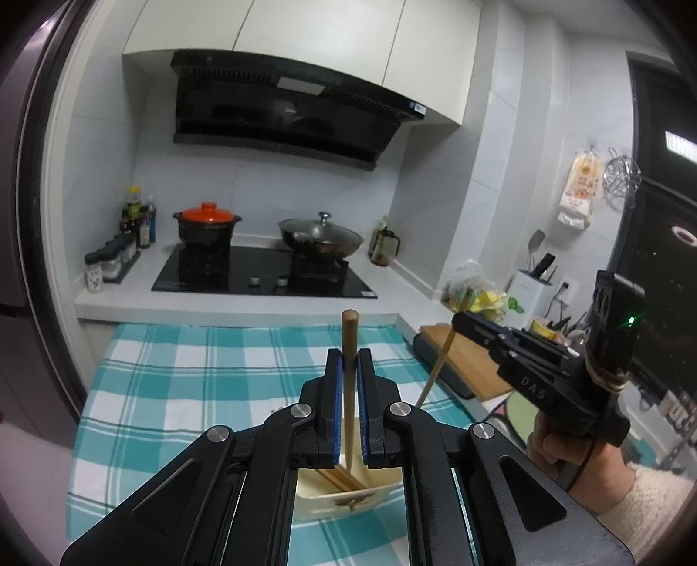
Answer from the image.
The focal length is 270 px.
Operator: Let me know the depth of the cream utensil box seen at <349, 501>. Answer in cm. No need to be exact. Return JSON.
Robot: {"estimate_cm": 26}
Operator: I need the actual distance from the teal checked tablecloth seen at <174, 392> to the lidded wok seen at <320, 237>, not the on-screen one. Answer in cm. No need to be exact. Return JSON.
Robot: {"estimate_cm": 64}
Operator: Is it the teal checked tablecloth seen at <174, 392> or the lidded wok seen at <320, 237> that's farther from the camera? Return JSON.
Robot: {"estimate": "lidded wok"}
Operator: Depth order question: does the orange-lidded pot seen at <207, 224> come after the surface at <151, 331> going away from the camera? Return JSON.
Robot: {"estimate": true}
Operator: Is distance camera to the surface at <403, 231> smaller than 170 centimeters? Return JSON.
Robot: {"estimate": true}
